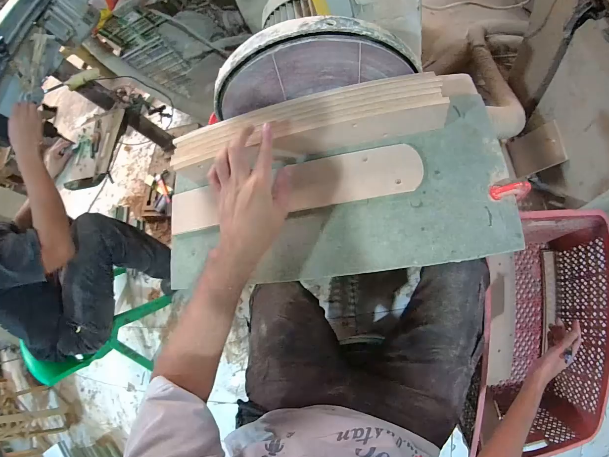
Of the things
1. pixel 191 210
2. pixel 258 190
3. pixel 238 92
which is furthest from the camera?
pixel 191 210

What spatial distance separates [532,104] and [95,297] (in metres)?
1.573

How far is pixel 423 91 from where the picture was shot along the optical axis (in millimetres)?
332

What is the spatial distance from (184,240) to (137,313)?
727 millimetres

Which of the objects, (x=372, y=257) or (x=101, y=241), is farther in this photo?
(x=101, y=241)

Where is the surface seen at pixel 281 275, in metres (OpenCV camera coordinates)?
(-0.030, 0.062, 0.399)

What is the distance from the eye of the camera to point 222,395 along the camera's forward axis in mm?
987

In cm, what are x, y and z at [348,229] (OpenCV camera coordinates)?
(5.6, 0.1, 38.4)

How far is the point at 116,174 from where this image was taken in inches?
54.91

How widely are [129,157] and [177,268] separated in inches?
50.53

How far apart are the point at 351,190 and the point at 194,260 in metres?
0.248

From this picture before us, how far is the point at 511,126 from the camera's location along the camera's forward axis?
496 mm

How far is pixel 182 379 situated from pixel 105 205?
1475mm

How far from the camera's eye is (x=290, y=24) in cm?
28.6

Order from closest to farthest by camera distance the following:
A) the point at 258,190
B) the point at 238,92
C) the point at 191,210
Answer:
1. the point at 258,190
2. the point at 238,92
3. the point at 191,210

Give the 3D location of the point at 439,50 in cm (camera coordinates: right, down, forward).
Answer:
(57.7, -75.0, 103.5)

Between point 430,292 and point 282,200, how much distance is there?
30.7cm

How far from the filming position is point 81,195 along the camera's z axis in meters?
1.429

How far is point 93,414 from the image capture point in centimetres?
111.4

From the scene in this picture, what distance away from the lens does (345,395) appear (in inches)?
16.14

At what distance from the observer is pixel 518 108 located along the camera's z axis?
0.575m
